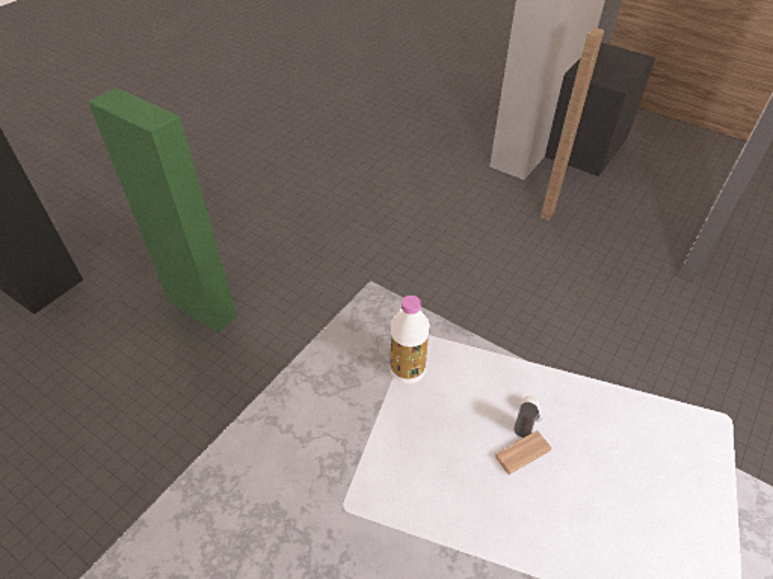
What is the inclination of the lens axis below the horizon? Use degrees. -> 48
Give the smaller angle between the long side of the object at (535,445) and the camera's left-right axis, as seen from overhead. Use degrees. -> 29
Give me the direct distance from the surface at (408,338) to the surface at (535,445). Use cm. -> 27.2
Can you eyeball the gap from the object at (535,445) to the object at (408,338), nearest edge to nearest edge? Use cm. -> 19.0
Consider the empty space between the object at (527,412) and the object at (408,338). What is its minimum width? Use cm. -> 18.1
